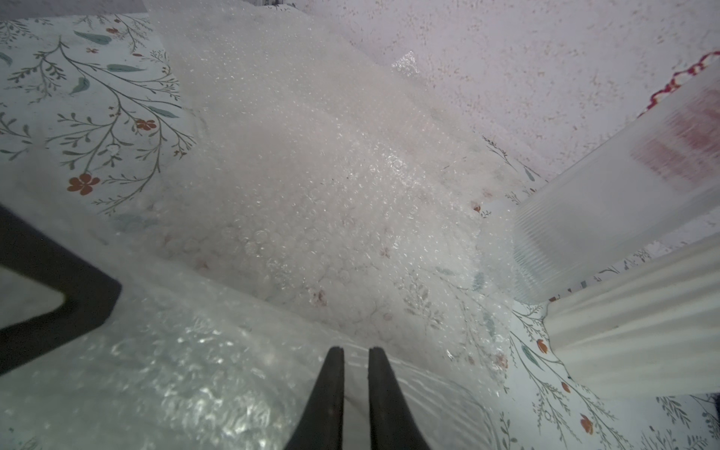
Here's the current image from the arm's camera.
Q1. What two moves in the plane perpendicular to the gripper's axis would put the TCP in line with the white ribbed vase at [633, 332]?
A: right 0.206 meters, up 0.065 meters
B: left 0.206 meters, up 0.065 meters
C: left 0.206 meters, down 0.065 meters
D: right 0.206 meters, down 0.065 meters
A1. D: right 0.206 meters, down 0.065 meters

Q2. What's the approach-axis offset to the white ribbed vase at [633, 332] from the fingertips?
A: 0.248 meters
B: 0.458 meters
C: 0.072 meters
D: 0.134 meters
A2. C: 0.072 meters

